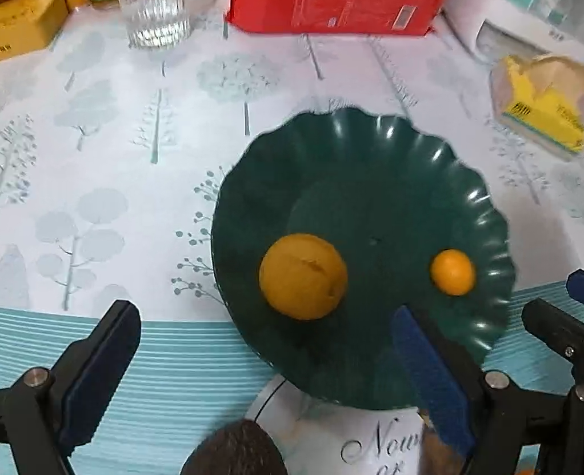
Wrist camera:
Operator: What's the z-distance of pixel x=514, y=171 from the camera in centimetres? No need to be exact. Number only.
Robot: 33
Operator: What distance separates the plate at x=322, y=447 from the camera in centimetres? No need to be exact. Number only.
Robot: 20
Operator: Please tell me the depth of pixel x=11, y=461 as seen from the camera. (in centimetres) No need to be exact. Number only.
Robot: 15
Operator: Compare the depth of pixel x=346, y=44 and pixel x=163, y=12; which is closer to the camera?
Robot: pixel x=163, y=12
